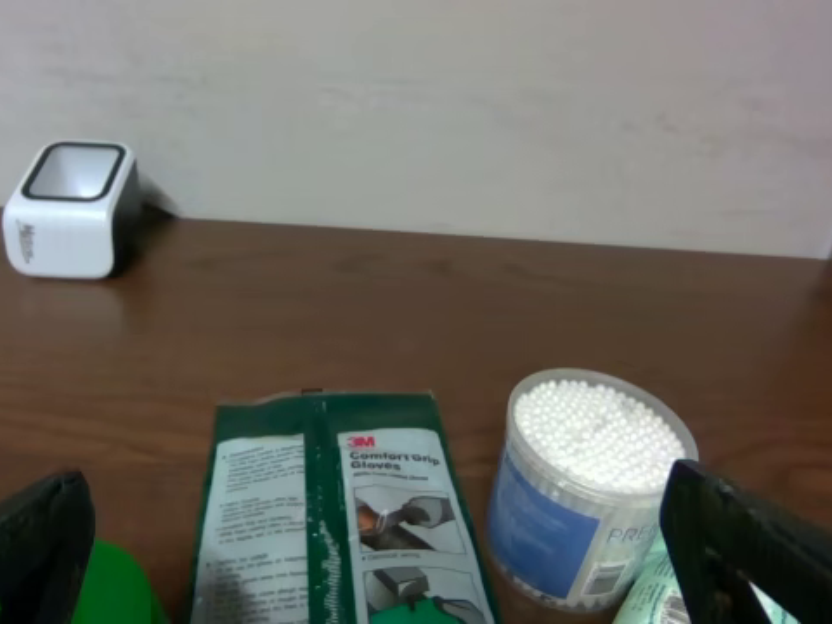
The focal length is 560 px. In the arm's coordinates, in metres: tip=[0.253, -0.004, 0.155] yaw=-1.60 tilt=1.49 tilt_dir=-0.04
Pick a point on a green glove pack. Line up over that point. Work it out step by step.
Green glove pack: pixel (335, 543)
Going straight down, the gripper lands: below the image
Error right in the image ~ -0.008 m
Error up in the image ~ 0.108 m
Image right, in the arm's axes = (cos(yaw), sin(yaw)) = (cos(-1.60), sin(-1.60)) = (-0.029, -1.000)
Image up, in the arm's axes = (-sin(yaw), cos(yaw)) = (1.000, -0.029)
Move = error right * image right + error up * image up = -0.008 * (-0.029, -1.000) + 0.108 * (1.000, -0.029) = (0.108, 0.005) m
New position = tip + move = (0.253, -0.004) + (0.108, 0.005) = (0.361, 0.001) m
Length of the move = sqrt(0.108**2 + 0.005**2) = 0.108 m
Lined up before moving (within 0.02 m)? 0.108 >= 0.02, so no
